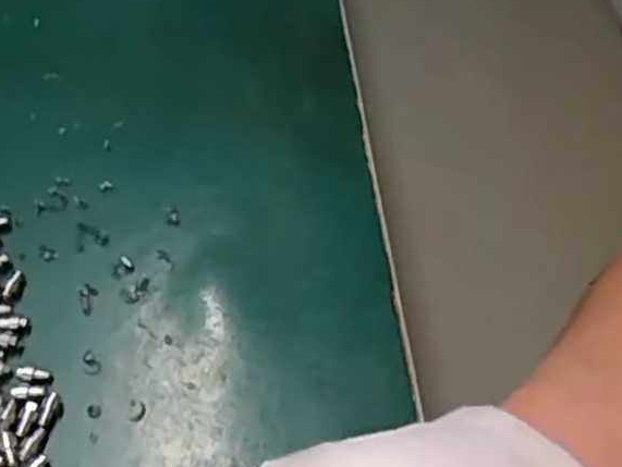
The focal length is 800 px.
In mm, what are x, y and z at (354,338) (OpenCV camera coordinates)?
(14, 34, 262)

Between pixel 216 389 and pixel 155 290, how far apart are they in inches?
1.66

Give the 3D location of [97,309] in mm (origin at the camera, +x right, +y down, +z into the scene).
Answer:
(-70, 25, 264)

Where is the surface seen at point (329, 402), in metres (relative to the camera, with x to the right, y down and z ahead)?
(0.006, 0.051, 0.248)

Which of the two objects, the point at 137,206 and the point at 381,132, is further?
the point at 381,132

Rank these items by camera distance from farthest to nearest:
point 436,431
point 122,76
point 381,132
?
point 381,132 > point 122,76 > point 436,431

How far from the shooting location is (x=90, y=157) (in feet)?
0.99

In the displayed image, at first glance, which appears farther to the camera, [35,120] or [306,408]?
[35,120]

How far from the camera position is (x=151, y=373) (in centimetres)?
25.1

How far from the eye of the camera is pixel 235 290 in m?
0.27

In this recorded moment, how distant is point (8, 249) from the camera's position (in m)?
0.28

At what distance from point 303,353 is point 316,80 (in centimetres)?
12.4

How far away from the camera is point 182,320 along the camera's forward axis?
26.1cm

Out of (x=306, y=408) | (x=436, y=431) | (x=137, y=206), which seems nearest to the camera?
(x=436, y=431)

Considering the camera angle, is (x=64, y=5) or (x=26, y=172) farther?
(x=64, y=5)

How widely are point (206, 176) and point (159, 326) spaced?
6.3cm

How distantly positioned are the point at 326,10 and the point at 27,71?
0.13m

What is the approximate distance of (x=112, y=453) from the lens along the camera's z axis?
0.24m

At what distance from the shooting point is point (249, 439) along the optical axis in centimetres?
23.8

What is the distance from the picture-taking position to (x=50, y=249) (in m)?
0.28

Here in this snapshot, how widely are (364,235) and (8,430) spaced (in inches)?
5.13

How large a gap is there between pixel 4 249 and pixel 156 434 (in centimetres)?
8.8

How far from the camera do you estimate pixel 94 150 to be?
30.4 cm
